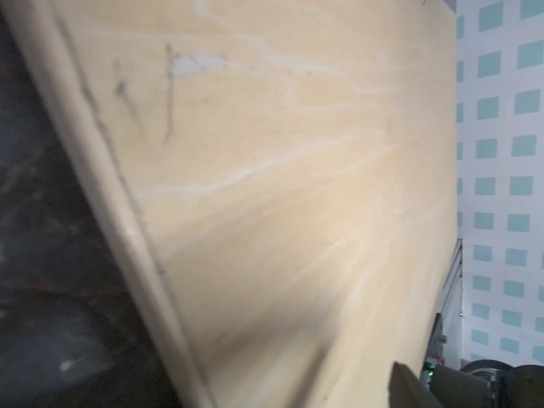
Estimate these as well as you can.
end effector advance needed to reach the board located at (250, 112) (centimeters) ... 1.0
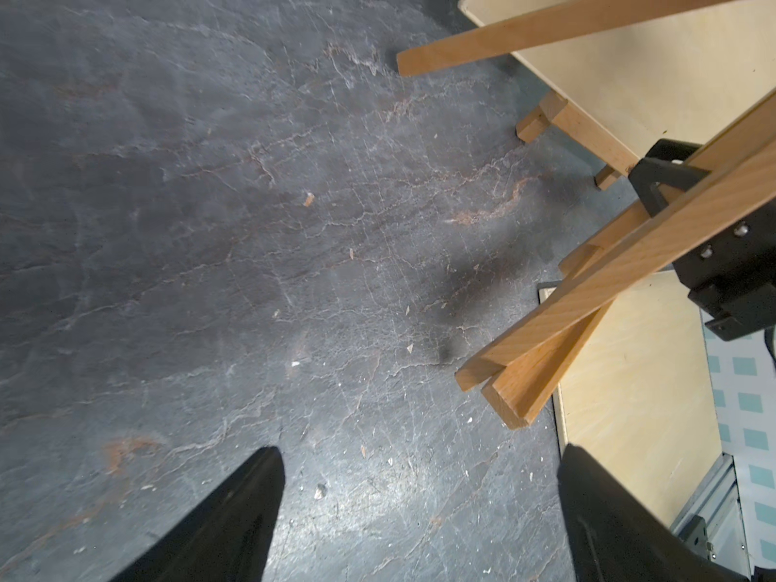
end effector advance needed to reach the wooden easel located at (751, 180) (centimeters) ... 3.7
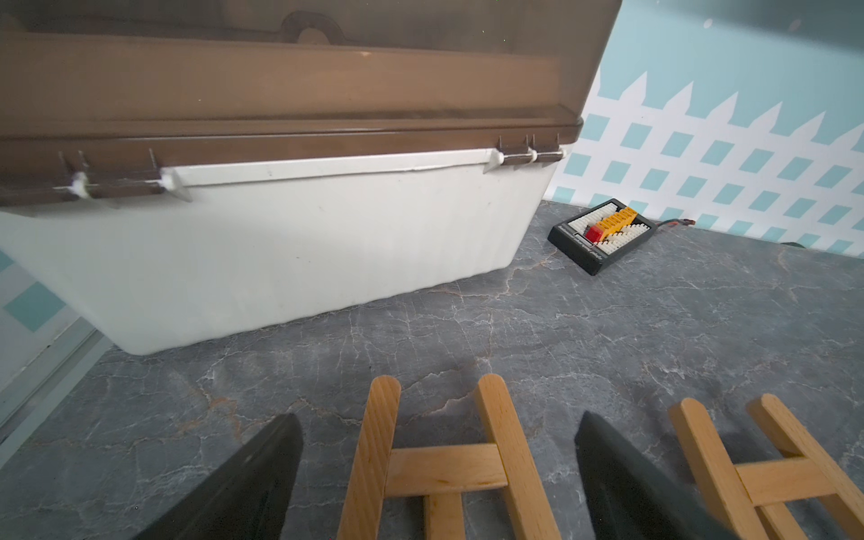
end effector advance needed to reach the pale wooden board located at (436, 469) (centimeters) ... 3.2
